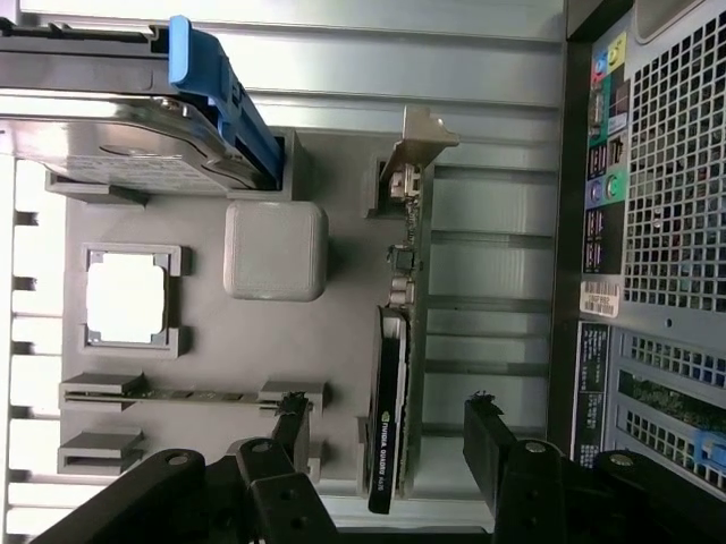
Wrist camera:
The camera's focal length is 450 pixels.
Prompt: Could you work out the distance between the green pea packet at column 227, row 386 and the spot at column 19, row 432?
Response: I don't see any green pea packet in this image.

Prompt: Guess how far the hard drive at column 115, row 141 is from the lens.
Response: Its depth is about 14.3 centimeters.

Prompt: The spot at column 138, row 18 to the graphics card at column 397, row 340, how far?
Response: Close to 25.2 centimeters.

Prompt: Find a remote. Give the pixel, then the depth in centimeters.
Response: I can't find the remote in this picture.

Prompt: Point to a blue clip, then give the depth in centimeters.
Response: column 216, row 91, 12.0 centimeters

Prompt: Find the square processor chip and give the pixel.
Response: column 126, row 297

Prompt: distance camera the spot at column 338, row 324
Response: The depth is 26.9 centimeters.

